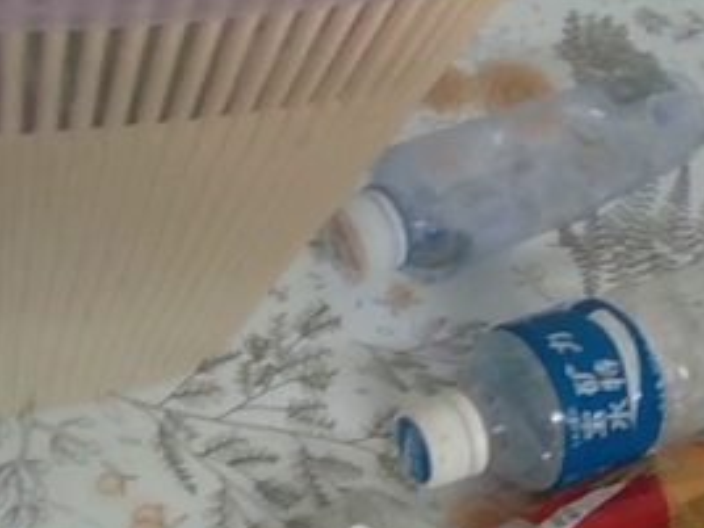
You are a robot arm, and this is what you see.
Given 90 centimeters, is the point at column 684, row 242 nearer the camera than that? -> Yes.
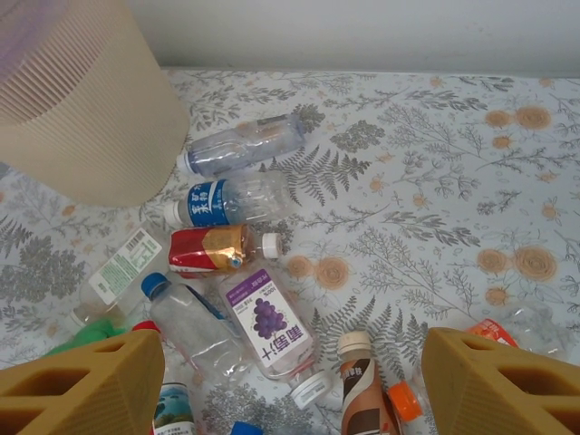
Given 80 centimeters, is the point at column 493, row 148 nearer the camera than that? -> Yes.
